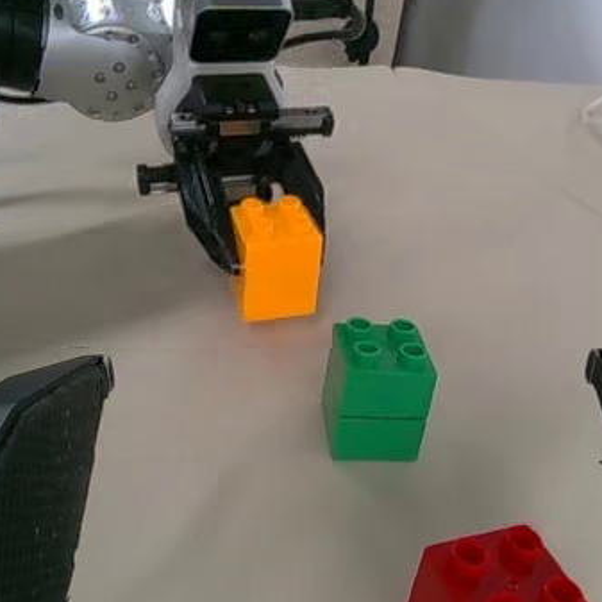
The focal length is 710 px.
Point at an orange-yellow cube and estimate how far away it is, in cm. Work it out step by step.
Position in the image: (279, 234)
Edges: (276, 203), (281, 317)
Size in the image = √((281 - 276)² + (317 - 203)²) = 114 px
Real size ≈ 5.1 cm
Depth = focal length × real size / size in the image = 710 × 5.1 / 114 = 31.8 cm
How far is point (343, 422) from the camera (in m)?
0.237
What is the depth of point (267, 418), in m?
0.267
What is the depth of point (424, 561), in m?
0.171
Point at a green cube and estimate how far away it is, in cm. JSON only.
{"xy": [381, 372], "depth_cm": 22.8}
